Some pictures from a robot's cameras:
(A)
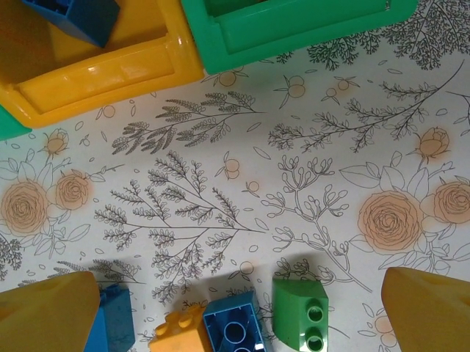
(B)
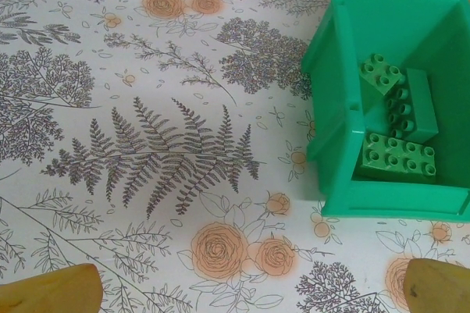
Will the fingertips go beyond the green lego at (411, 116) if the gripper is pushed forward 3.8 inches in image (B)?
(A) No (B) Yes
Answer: A
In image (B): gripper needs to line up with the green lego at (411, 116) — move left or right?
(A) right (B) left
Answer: A
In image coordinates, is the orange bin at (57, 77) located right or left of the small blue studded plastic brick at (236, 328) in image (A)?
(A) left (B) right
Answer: A
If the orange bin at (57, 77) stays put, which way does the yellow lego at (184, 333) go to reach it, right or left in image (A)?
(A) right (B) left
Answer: B
